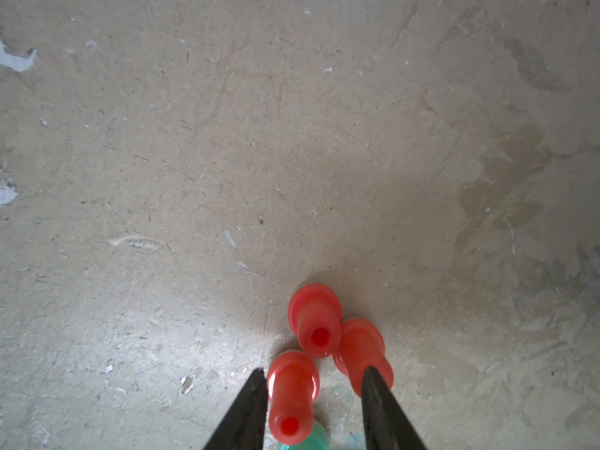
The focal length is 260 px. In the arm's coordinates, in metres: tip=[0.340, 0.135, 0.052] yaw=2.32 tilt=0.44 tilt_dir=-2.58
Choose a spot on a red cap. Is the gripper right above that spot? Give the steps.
Red cap: at (315, 310)
Spot straight below the gripper: (307, 334)
Error right in the image ≈ 0.001 m
Error up in the image ≈ 0.019 m
Image right, in the arm's axes = (cos(yaw), sin(yaw)) = (cos(2.32), sin(2.32)) = (-0.681, 0.732)
Image up, in the arm's axes = (-sin(yaw), cos(yaw)) = (-0.732, -0.681)
Move = error right × image right + error up × image up = 0.001 × (-0.681, 0.732) + 0.019 × (-0.732, -0.681) = (-0.015, -0.012) m
Target = tip + move = (0.340, 0.135) + (-0.015, -0.012) = (0.325, 0.123) m
Length of the move = √((-0.015)² + (-0.012)²) = 0.019 m
Lined up (within 0.02 m)? 0.019 < 0.02, so yes
